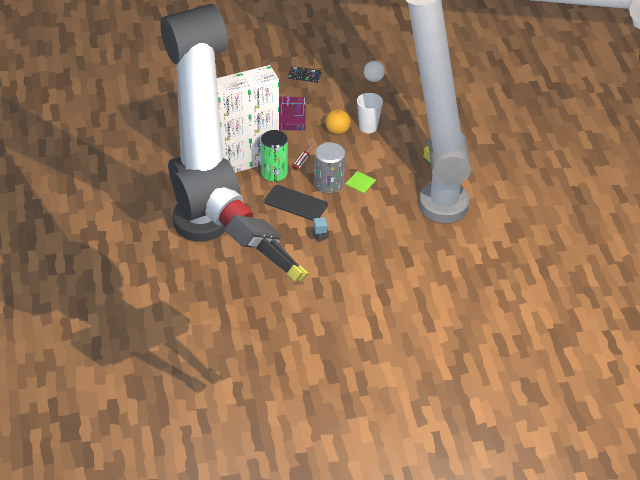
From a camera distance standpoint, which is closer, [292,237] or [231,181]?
[231,181]

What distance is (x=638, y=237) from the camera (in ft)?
10.89

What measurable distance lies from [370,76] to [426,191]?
1.530 ft

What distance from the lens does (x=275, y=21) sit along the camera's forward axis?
12.779 ft

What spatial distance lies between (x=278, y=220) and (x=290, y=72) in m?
0.57

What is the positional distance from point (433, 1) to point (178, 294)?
89.2 centimetres

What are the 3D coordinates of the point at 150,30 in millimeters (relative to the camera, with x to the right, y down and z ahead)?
(-478, -591, 3853)

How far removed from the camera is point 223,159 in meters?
2.84

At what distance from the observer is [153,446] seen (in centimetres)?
285.9

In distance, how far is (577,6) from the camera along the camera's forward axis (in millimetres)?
3977

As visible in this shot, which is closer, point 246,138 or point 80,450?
point 80,450

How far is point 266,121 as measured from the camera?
337.2 centimetres

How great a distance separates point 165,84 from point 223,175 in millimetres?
951

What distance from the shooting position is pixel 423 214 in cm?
335.4

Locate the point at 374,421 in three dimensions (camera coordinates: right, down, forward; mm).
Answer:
(116, 388, 2917)

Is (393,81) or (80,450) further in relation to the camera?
(393,81)

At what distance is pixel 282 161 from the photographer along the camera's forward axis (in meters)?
3.39

